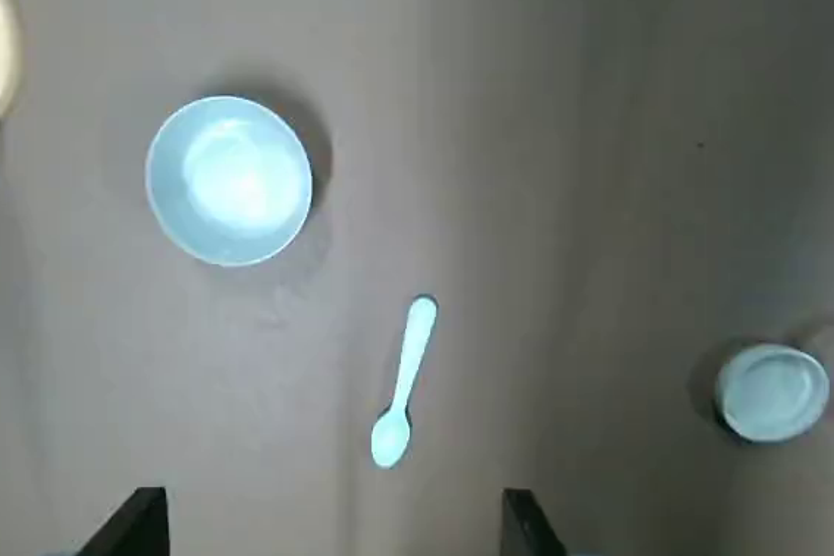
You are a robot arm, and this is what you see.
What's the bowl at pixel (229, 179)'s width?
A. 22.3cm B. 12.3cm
B. 12.3cm
